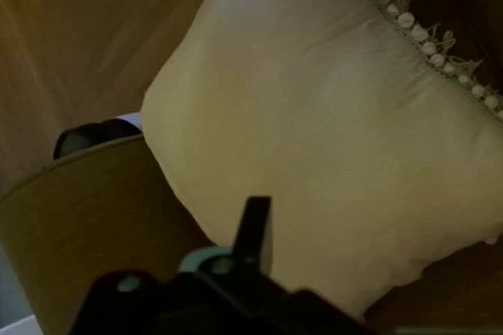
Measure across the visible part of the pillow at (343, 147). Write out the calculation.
True span ~ 40.9 cm
Edge pixels: (199, 8), (453, 253)
Span in the image = sqrt((453 - 199)**2 + (253 - 8)**2) = 353 px
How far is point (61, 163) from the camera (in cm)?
85.7
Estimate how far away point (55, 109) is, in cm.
212.2
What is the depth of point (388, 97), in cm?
51.7
